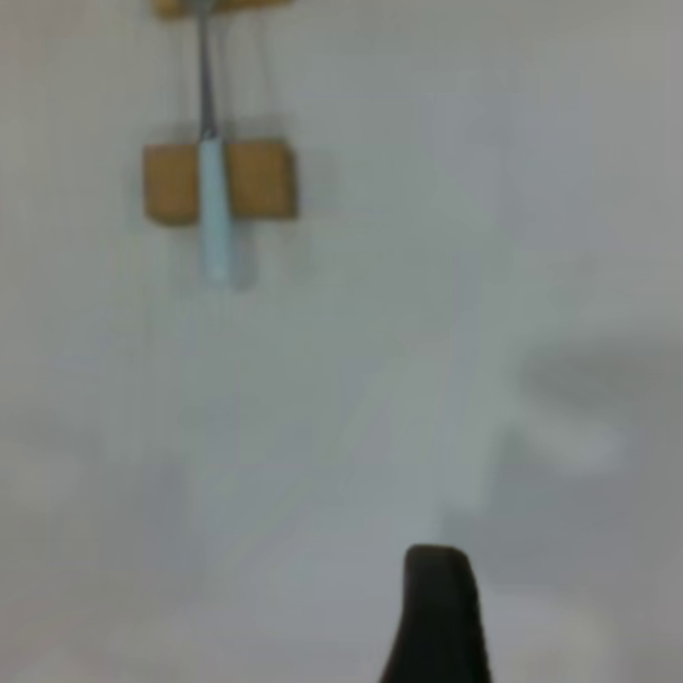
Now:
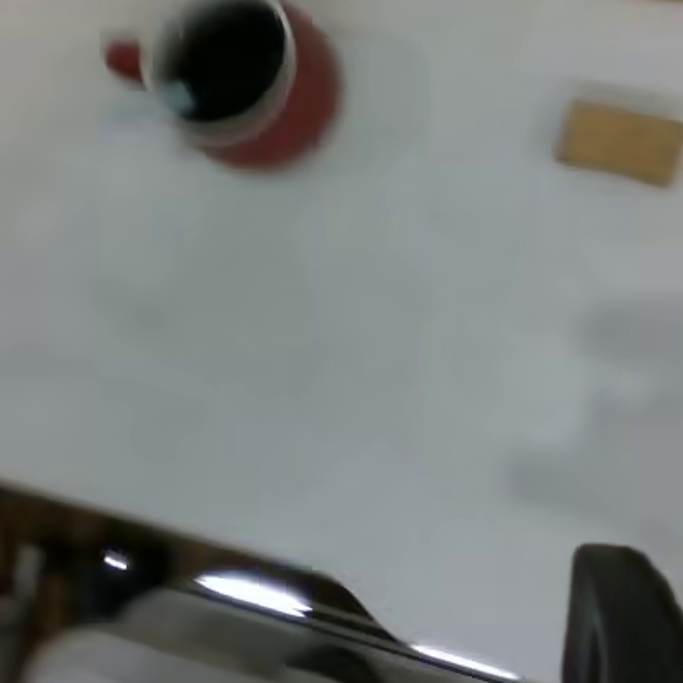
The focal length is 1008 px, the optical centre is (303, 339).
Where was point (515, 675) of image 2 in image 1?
out of view
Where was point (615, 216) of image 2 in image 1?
[237, 268]
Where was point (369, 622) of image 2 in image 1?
out of view
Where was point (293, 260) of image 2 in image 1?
out of view
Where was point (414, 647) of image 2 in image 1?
out of view
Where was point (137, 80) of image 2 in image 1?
out of view
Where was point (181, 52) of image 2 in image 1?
out of view
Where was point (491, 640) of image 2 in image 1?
out of view
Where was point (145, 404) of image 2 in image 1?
out of view
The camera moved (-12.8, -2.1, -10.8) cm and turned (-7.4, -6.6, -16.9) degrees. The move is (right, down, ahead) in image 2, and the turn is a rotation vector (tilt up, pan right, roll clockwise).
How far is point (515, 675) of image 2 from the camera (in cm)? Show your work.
In image 1: out of view, so can't triangulate
Depth by eye ≈ 55.1 cm
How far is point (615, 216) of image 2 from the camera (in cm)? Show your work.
In image 1: (237, 268)
Lens distortion: small
With the camera's turn undone = (237, 268) rotated by (7.4, 6.6, 16.9) degrees = (395, 138)
Parallax in x = 395 - 615 = -220 px
Pixels from centre = 395 - 303 = 92 px
Depth = (focal length × move right - pixels from centre × move ahead) / parallax = (1008 × (-12.8) - 92 × (-10.8)) / (-220) = (-12902.4 - (-993.6)) / (-220) = -11908.8 / (-220) = 54.1 cm
